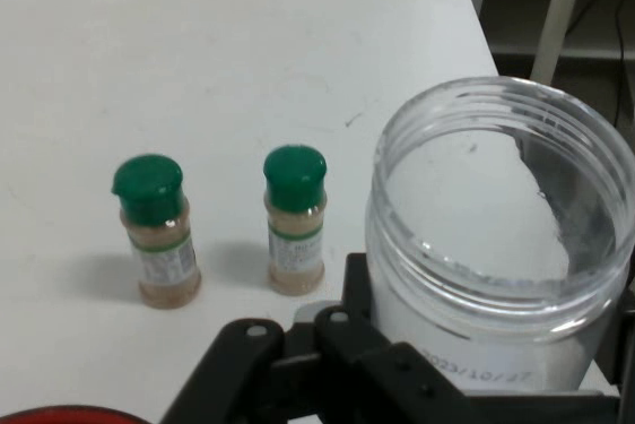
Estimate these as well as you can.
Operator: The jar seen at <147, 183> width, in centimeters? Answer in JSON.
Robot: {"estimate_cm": 3.3}
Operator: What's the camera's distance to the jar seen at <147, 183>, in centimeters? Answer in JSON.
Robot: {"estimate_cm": 36.6}
